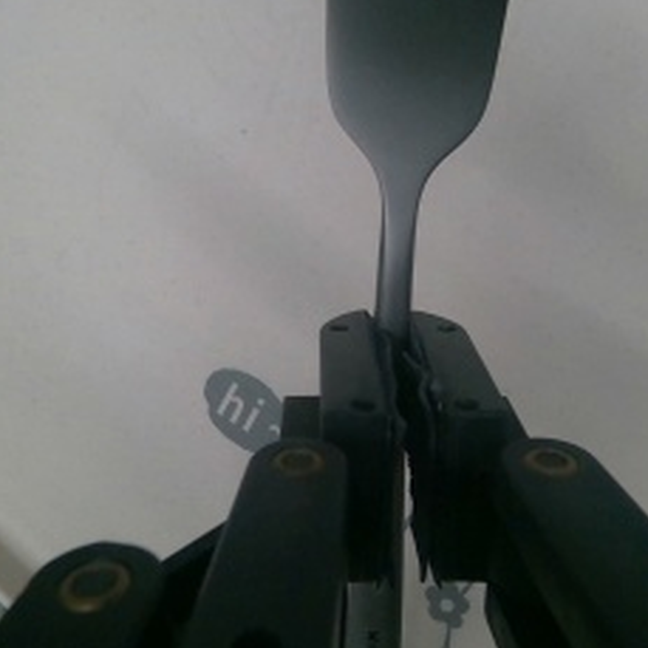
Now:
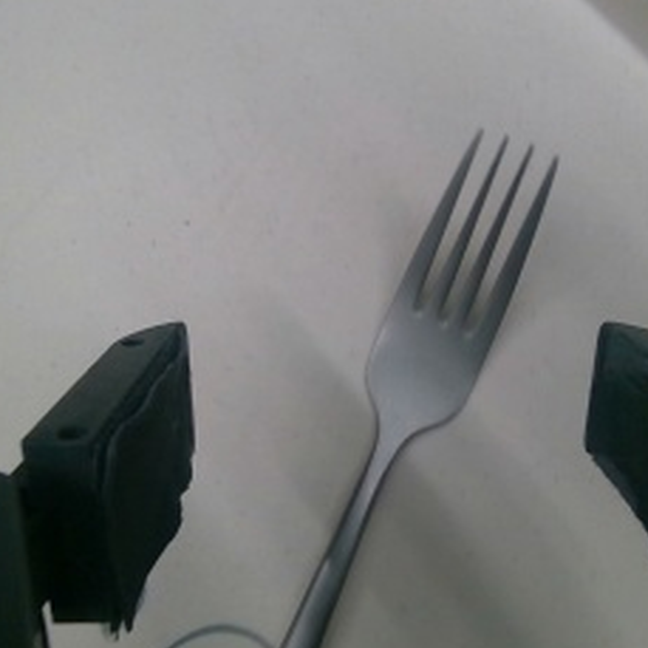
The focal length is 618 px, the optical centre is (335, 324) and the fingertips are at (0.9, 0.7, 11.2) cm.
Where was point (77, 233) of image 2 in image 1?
[156, 167]
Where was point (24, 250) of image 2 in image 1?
[118, 194]
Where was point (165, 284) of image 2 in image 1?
[242, 188]
